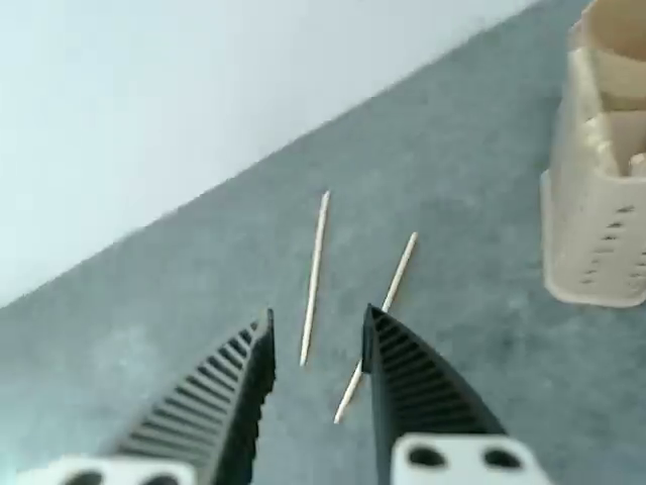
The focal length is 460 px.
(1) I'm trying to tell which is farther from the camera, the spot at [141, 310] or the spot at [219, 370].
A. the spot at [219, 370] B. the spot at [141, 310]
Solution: B. the spot at [141, 310]
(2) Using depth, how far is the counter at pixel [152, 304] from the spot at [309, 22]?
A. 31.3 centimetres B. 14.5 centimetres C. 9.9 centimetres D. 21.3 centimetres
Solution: A. 31.3 centimetres
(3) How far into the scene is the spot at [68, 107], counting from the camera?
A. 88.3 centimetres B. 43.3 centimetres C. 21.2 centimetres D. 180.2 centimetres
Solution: B. 43.3 centimetres
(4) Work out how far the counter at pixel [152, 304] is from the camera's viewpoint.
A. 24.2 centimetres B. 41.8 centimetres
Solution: B. 41.8 centimetres
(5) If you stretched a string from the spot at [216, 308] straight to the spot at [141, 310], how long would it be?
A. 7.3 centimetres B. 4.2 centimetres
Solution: A. 7.3 centimetres
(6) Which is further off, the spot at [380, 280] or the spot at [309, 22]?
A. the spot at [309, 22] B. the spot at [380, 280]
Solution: A. the spot at [309, 22]
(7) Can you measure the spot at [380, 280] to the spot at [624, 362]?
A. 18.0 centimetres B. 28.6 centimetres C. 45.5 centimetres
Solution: A. 18.0 centimetres
